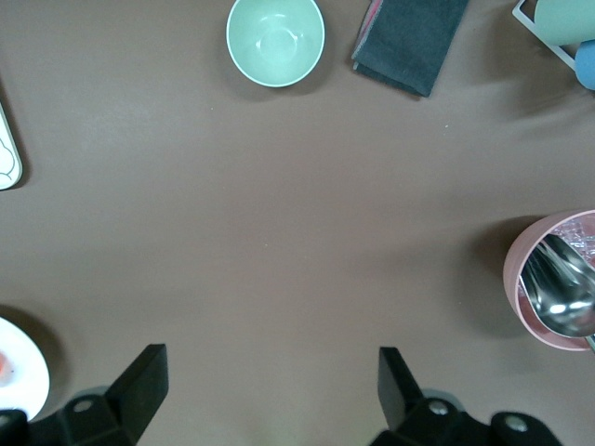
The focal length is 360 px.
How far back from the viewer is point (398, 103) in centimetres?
50.5

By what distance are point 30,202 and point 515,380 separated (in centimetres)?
83.3

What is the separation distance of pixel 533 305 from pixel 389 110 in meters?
0.343

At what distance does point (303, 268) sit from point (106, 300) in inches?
12.70

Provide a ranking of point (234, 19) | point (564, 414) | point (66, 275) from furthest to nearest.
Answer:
point (564, 414) > point (66, 275) > point (234, 19)

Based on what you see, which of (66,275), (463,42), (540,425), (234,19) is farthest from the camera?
(66,275)

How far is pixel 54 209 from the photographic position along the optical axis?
54.2cm

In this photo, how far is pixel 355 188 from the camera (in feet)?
1.747

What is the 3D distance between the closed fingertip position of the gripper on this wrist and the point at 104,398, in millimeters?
72

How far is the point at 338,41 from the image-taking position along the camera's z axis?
1.599ft

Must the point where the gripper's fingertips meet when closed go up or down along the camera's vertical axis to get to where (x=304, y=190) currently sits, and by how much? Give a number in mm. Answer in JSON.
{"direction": "up", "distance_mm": 109}

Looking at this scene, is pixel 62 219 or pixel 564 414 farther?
pixel 564 414

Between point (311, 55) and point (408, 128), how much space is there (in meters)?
0.170

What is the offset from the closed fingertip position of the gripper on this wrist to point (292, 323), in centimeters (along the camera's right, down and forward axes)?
(-0.1, 10.1, 41.9)

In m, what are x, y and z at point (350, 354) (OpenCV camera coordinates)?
(0.085, 0.216, 0.595)

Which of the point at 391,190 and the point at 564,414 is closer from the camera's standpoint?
the point at 391,190

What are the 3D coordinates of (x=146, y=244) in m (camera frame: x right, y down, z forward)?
(-0.237, 0.031, 0.554)

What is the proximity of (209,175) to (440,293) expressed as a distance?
40.1 centimetres

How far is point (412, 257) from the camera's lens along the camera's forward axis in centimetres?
55.6

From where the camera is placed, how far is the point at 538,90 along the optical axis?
50.0cm

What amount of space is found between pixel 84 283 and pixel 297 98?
44.1cm

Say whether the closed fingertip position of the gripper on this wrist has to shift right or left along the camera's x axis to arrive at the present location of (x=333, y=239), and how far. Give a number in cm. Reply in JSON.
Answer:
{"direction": "right", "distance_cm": 6.2}

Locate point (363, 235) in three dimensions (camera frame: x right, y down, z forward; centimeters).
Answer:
(9.8, 1.7, 54.9)

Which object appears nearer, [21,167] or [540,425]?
[540,425]

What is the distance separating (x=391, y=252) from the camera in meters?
0.555

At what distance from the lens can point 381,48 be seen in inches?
18.30

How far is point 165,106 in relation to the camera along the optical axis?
19.96 inches
